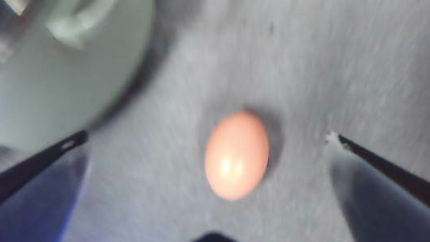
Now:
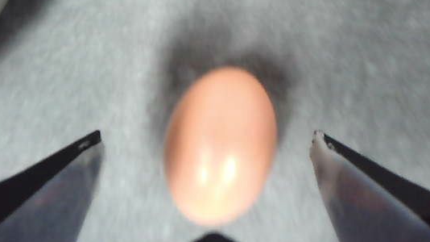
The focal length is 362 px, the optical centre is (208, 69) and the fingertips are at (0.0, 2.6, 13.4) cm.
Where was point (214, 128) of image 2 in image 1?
[232, 144]
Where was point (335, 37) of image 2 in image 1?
[307, 99]
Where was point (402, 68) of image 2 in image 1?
[348, 114]
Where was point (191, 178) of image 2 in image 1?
[219, 176]
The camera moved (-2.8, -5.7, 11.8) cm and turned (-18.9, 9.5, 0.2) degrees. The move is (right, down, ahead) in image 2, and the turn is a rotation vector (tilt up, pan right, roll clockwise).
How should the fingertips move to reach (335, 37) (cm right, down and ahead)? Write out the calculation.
Same point in image 1: (307, 99)
Lens distortion: small
Corrected for the turn = (307, 99) rotated by (18.9, -9.5, -0.2) degrees = (246, -22)
Parallax in x = 246 - 335 = -89 px
Pixels from centre = 246 - 208 = 38 px
Depth = (focal length × move right - pixels from centre × move ahead) / parallax = (362 × (-2.8) - 38 × 11.8) / (-89) = (-1013.6 - 448.4) / (-89) = -1462 / (-89) = 16.4 cm
Right of the camera = (x - centre x) × depth / focal length = (335 - 208) × 16.4 / 362 = 5.8 cm
Down from the camera = (y - centre y) × depth / focal length = (37 - 69) × 16.4 / 362 = -1.4 cm
From the fingertips = (right, down, depth) - fingertips = (5.8, -1.4, 16.4) - (0.0, 2.6, 13.4) = (5.8, -4.0, 3.0) cm
Between the fingers? no
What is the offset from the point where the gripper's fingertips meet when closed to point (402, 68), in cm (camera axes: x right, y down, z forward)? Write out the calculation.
Same point in image 1: (348, 114)
Lens distortion: small
Corrected for the turn = (348, 114) rotated by (18.9, -9.5, -0.2) degrees = (284, -7)
Parallax in x = 284 - 402 = -118 px
Pixels from centre = 284 - 208 = 76 px
Depth = (focal length × move right - pixels from centre × move ahead) / parallax = (362 × (-2.8) - 76 × 11.8) / (-118) = (-1013.6 - 896.8) / (-118) = -1910.4 / (-118) = 16.2 cm
Right of the camera = (x - centre x) × depth / focal length = (402 - 208) × 16.2 / 362 = 8.7 cm
Down from the camera = (y - centre y) × depth / focal length = (68 - 69) × 16.2 / 362 = 0.0 cm
From the fingertips = (right, down, depth) - fingertips = (8.7, 0.0, 16.2) - (0.0, 2.6, 13.4) = (8.7, -2.6, 2.8) cm
Between the fingers? no
